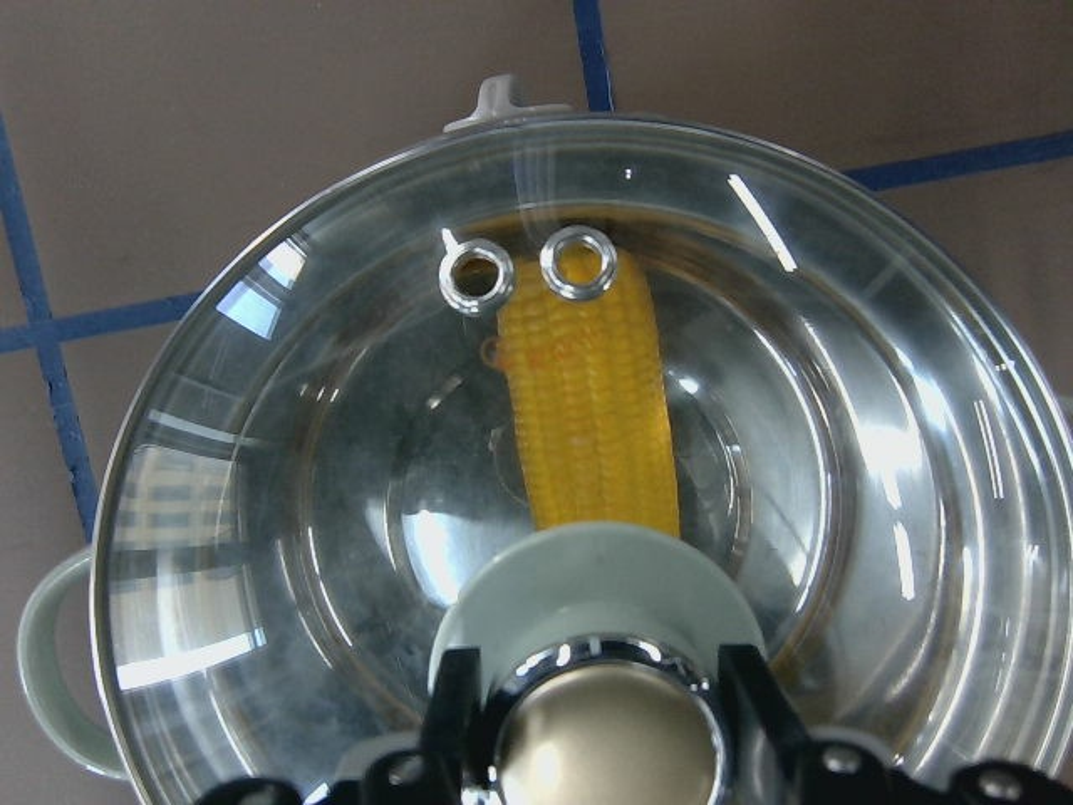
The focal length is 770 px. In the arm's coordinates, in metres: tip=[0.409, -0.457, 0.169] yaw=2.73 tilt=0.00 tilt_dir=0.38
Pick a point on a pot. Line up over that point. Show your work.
Pot: at (326, 460)
Going straight down, the gripper lands at: (598, 688)
Gap right in the picture ~ -0.078 m
Gap up in the picture ~ 0.035 m
Picture right, in the arm's axes = (cos(yaw), sin(yaw)) = (cos(2.73), sin(2.73)) = (-0.916, 0.400)
Picture up, in the arm's axes = (-sin(yaw), cos(yaw)) = (-0.400, -0.916)
Move = gap right * picture right + gap up * picture up = -0.078 * (-0.916, 0.400) + 0.035 * (-0.400, -0.916) = (0.057, -0.063) m
Goal = tip + move = (0.409, -0.457) + (0.057, -0.063) = (0.466, -0.520) m
Distance to move = sqrt(0.057**2 + (-0.063)**2) = 0.085 m
Lined up before the move (within 0.02 m)? 0.085 >= 0.02, so no
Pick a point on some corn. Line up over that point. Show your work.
Corn: at (579, 361)
Going straight down, the gripper lands at: (598, 688)
Gap right in the picture ~ -0.001 m
Gap up in the picture ~ 0.064 m
Picture right, in the arm's axes = (cos(yaw), sin(yaw)) = (cos(2.73), sin(2.73)) = (-0.916, 0.400)
Picture up, in the arm's axes = (-sin(yaw), cos(yaw)) = (-0.400, -0.916)
Move = gap right * picture right + gap up * picture up = -0.001 * (-0.916, 0.400) + 0.064 * (-0.400, -0.916) = (-0.025, -0.059) m
Goal = tip + move = (0.409, -0.457) + (-0.025, -0.059) = (0.384, -0.516) m
Distance to move = sqrt((-0.025)**2 + (-0.059)**2) = 0.064 m
Lined up before the move (within 0.02 m)? 0.064 >= 0.02, so no
